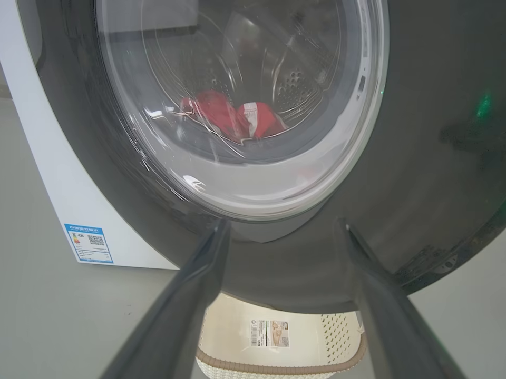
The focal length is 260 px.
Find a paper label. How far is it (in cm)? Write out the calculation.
Location: (268, 329)
Edge pixels: (250, 333), (288, 333)
Size in pixels = 288 − 250 = 38 px
True size ≈ 8.1 cm
Depth = focal length × true size ÷ size in pixels = 260 × 8.1 ÷ 38 = 55.4 cm
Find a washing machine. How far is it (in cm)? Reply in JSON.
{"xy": [261, 121], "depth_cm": 46.6}
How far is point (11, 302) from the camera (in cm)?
48.0
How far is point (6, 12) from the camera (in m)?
0.268
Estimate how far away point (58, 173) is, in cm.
40.9
